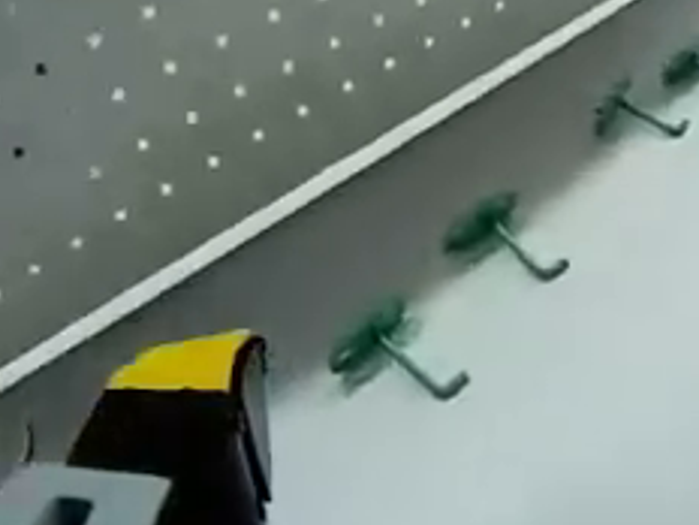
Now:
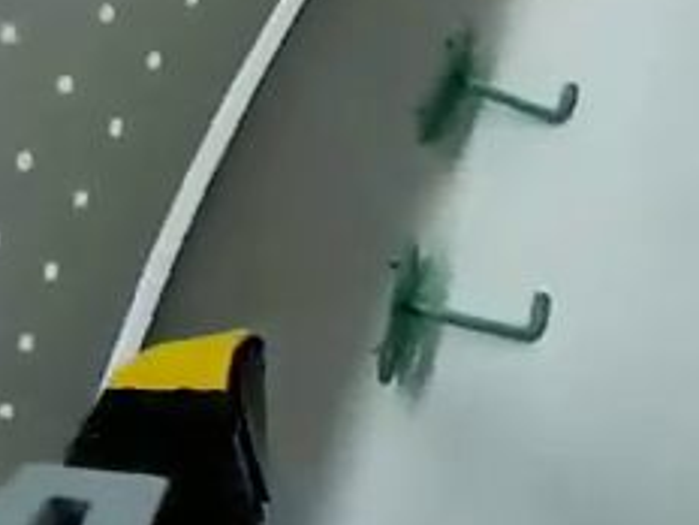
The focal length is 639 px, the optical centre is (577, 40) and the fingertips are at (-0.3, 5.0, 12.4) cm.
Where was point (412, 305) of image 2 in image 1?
[381, 338]
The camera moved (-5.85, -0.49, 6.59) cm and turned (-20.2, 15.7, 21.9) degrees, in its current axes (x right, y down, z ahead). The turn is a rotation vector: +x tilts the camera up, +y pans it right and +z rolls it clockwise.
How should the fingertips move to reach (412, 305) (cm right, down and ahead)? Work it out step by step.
In image 1: (381, 338)
Lens distortion: noticeable, but triangulation still works here
Without the rotation = (381, 338) rotated by (20.2, -15.7, -21.9) degrees = (295, 195)
Parallax in x = 295 - 412 = -117 px
Pixels from centre = 295 - 577 = -282 px
Depth = (focal length * move right - pixels from centre * move ahead) / parallax = (639 * (-5.85) - (-282) * 6.59) / (-117) = (-3738.15 - (-1858.38)) / (-117) = -1879.77 / (-117) = 16.1 cm
Right of the camera ≈ -4.5 cm
Down from the camera ≈ 7.3 cm
From the fingertips = (right, down, depth) - fingertips = (-4.5, 7.3, 16.1) - (-0.3, 5.0, 12.4) = (-4.2, 2.3, 3.7) cm
Between the fingers? no
